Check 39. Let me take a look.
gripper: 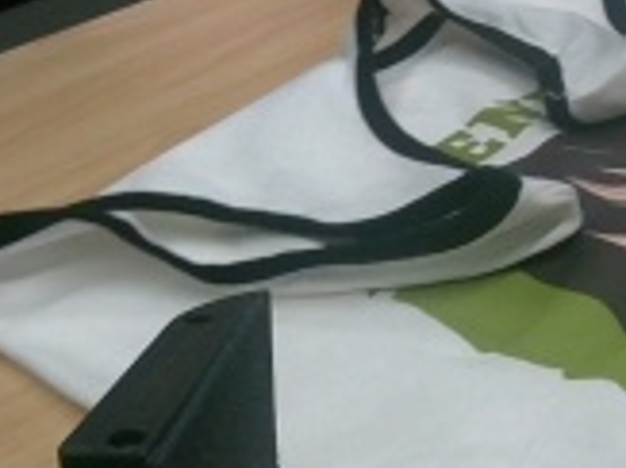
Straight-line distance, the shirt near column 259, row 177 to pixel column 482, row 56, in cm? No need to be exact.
11

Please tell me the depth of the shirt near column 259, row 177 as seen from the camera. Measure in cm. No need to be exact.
29

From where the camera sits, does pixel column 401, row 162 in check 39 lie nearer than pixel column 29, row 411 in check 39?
no

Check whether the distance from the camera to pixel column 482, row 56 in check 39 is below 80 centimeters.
yes

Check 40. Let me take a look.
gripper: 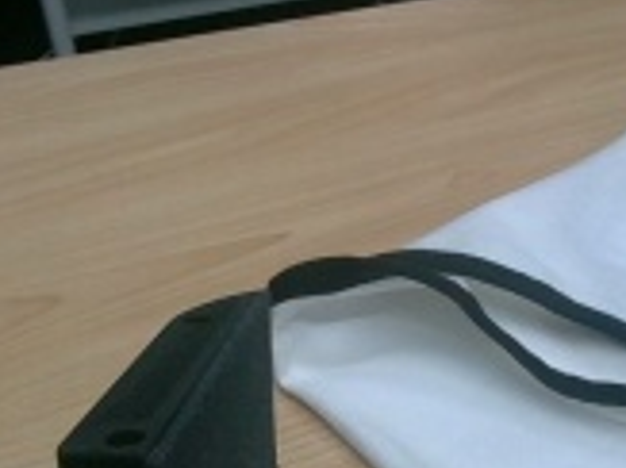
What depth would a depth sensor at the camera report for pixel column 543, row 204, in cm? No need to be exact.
27

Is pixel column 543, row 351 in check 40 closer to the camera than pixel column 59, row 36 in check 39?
yes

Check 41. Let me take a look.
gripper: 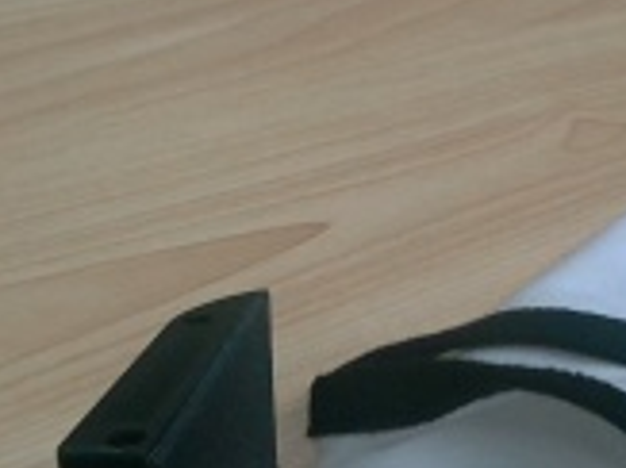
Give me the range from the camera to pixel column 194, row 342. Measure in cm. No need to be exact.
9

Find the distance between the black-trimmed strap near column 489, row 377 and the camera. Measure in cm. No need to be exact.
12

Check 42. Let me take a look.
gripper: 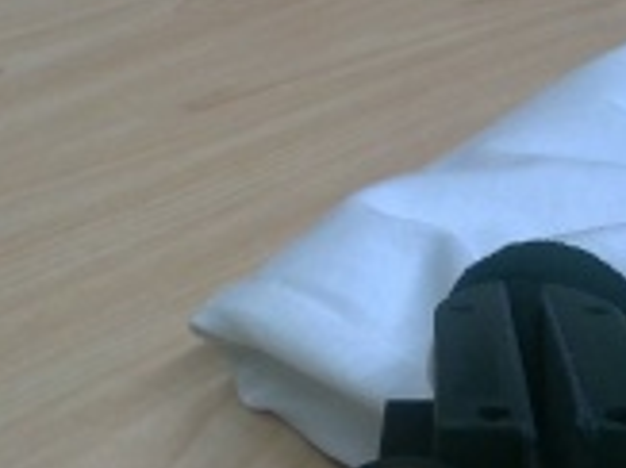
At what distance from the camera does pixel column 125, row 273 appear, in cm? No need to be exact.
21

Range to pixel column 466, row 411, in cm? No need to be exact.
7

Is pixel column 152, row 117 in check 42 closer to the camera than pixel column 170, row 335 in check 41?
no

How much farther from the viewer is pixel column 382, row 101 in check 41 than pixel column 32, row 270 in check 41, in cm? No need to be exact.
4

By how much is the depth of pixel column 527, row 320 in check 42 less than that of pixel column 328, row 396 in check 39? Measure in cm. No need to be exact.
9

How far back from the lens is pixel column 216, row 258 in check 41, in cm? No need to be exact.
17

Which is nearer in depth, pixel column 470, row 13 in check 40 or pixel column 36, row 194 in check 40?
pixel column 36, row 194 in check 40

